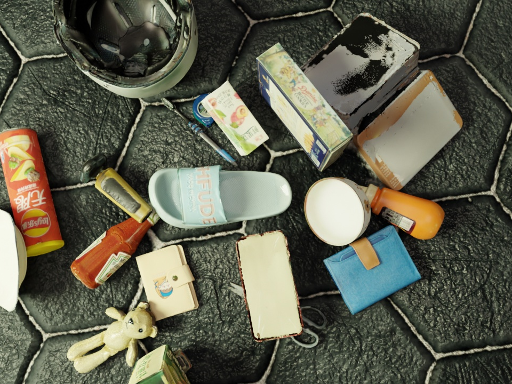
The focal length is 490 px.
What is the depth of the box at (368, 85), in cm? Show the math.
Edge pixels: (342, 30), (430, 160)
Real size ≈ 26.6 cm
Size in the image = sqrt((430 - 342)^2 + (160 - 30)^2) = 157 px
Distance from the camera = focal length * real size / size in the image = 490 * 26.6 / 157 = 83.0 cm
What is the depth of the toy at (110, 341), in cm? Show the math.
Edge pixels: (147, 302), (80, 373)
Real size ≈ 16.0 cm
Size in the image = sqrt((147 - 80)^2 + (373 - 302)^2) = 98 px
Distance from the camera = focal length * real size / size in the image = 490 * 16.0 / 98 = 80.0 cm
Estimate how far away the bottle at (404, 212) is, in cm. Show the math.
Edge pixels: (364, 191), (444, 218)
Real size ≈ 14.1 cm
Size in the image = sqrt((444 - 364)^2 + (218 - 191)^2) = 84 px
Distance from the camera = focal length * real size / size in the image = 490 * 14.1 / 84 = 82.2 cm
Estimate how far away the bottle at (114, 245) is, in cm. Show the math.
Edge pixels: (81, 282), (154, 211)
Real size ≈ 17.5 cm
Size in the image = sqrt((154 - 81)^2 + (282 - 211)^2) = 102 px
Distance from the camera = focal length * real size / size in the image = 490 * 17.5 / 102 = 84.1 cm
